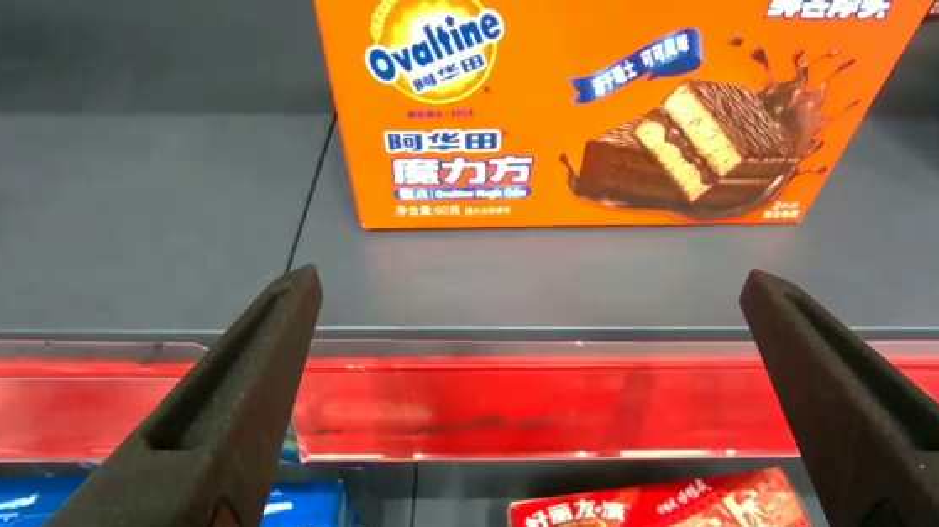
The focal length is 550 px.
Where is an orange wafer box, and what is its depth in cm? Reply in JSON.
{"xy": [608, 111], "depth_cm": 18.7}
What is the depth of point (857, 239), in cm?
22.5
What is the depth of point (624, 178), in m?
0.209
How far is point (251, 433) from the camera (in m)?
0.086
